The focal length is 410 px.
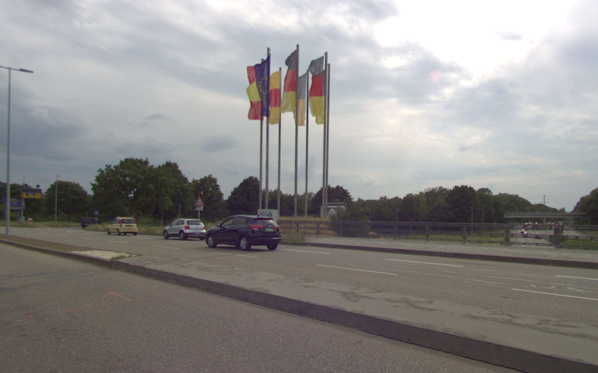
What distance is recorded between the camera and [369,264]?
38.4 feet

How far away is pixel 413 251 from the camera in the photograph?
58.9 ft

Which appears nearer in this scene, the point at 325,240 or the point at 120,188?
the point at 325,240

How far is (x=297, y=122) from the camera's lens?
51007 mm

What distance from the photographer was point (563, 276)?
970 centimetres

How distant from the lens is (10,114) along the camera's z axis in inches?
1048

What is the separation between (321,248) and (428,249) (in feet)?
15.5

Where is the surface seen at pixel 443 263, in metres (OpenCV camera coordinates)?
(4.58, 2.36, 12.61)

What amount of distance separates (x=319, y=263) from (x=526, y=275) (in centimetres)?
537

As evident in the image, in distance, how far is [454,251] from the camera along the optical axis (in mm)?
16565

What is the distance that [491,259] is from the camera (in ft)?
48.1

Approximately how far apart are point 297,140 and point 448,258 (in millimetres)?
31626

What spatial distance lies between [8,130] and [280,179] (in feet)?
99.4

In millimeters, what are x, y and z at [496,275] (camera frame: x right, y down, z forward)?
(4893, 2129, 9772)

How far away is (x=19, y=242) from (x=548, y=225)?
79.4 ft

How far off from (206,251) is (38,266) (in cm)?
579

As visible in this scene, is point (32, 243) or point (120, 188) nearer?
point (32, 243)

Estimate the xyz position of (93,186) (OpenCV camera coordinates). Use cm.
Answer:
(-3779, 6, 7891)

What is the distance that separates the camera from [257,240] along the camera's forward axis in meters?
17.5

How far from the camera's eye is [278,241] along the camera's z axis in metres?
17.2

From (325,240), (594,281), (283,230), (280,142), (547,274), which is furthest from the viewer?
(280,142)

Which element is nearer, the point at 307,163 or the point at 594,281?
the point at 594,281

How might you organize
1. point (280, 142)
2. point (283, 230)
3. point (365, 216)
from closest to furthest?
1. point (283, 230)
2. point (365, 216)
3. point (280, 142)
